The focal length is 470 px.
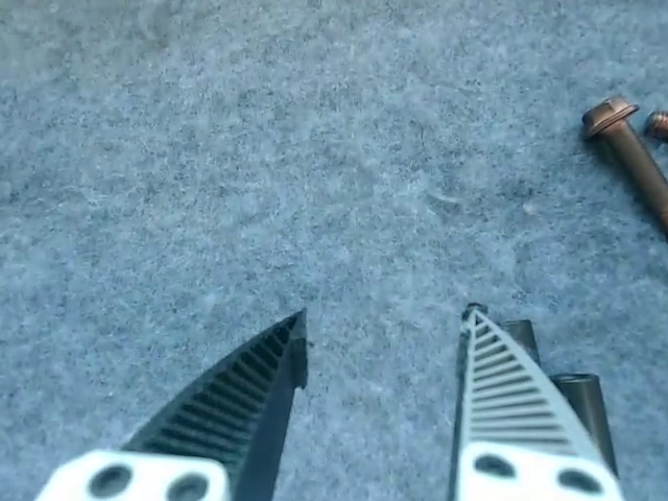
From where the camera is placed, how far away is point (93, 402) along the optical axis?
0.19 m

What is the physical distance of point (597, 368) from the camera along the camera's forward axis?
0.17 m

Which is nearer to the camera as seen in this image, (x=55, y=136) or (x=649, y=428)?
(x=649, y=428)

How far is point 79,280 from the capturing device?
0.20 metres

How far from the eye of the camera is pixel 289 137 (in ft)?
0.66

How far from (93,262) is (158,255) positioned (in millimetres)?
28

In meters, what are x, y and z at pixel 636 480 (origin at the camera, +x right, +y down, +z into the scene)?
(0.106, 0.081, 0.164)

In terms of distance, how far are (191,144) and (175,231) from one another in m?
0.04

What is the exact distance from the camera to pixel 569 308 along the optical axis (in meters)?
0.18

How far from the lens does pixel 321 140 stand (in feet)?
0.65

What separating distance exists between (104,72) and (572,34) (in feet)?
0.68

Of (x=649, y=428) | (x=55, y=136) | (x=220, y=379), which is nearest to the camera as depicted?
(x=220, y=379)

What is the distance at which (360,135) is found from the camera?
197 mm

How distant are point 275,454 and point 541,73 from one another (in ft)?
0.59

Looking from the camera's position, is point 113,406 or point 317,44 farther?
point 317,44

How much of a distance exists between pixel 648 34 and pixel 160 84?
21.0 cm

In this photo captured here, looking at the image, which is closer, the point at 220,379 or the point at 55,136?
the point at 220,379

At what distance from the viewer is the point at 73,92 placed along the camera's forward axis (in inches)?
8.49

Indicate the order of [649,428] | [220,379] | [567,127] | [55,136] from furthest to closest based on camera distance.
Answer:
[55,136]
[567,127]
[649,428]
[220,379]

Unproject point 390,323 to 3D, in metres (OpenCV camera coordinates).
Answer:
(0.022, 0.028, 0.182)

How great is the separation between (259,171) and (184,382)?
0.296 ft

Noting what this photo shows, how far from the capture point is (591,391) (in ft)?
0.52

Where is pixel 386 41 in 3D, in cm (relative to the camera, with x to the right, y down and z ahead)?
(2.3, -9.1, 20.5)
